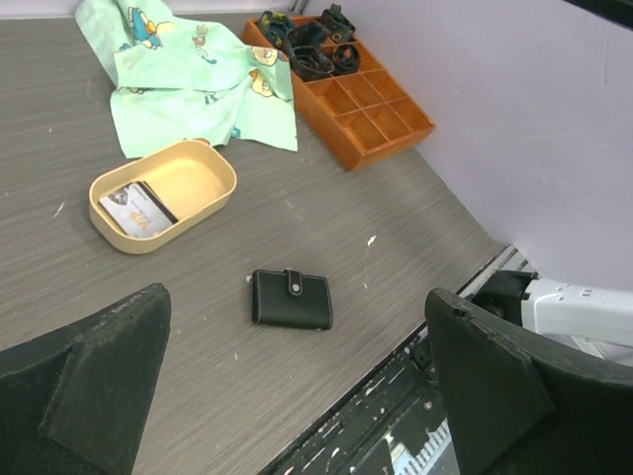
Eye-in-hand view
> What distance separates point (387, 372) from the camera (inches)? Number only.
23.0
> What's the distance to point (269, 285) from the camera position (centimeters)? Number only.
54.2
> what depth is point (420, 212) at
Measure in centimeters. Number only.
80.0
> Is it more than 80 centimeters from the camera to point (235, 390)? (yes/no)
no
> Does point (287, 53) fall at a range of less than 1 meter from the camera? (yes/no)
yes
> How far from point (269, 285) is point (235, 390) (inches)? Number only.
5.2
